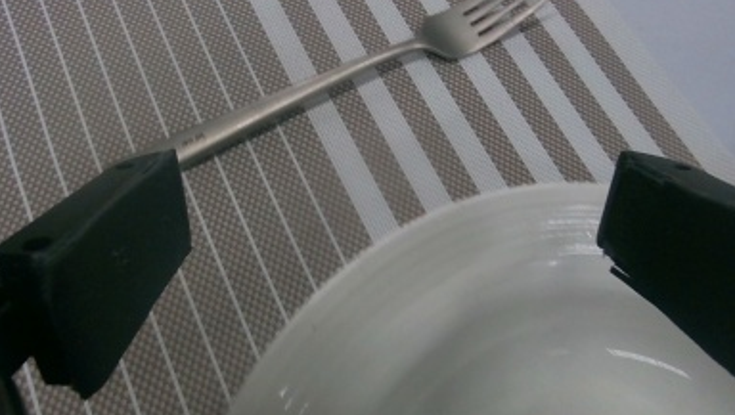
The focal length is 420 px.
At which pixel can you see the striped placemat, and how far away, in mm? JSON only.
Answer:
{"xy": [278, 182], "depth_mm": 146}

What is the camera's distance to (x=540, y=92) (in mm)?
168

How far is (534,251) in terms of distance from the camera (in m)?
0.118

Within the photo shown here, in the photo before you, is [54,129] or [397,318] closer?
[397,318]

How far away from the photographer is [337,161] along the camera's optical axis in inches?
5.91

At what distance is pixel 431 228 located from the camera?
10.9 centimetres

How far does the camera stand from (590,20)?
0.599ft

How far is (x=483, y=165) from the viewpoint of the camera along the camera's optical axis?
0.510ft

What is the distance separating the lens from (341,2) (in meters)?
0.172

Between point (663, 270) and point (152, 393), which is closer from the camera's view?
point (663, 270)

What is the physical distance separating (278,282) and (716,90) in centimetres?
20.0

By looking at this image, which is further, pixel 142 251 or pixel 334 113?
pixel 334 113

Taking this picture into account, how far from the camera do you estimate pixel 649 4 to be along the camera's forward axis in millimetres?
189

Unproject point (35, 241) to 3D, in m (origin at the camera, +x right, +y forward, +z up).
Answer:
(-0.045, 0.056, -0.005)

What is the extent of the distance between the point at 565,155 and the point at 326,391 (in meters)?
0.123

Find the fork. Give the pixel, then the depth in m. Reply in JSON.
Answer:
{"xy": [448, 33], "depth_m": 0.171}

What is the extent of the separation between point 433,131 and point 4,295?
0.436 feet

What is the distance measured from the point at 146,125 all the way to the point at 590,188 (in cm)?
14.8

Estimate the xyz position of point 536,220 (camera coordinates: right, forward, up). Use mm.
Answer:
(48, 117, -4)
